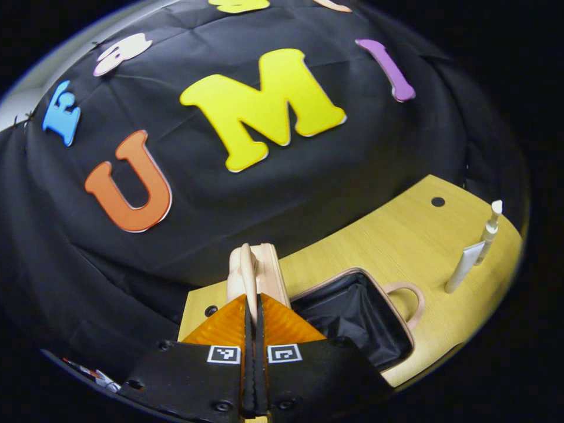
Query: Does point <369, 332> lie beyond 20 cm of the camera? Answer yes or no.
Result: Yes.
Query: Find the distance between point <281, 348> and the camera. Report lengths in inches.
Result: 2.5 in.
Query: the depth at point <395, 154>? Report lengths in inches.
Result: 18.8 in.
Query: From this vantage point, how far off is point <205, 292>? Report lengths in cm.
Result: 55.3 cm.
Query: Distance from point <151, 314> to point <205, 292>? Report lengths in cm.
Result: 27.5 cm.
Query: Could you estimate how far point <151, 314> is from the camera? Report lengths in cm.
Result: 49.4 cm.
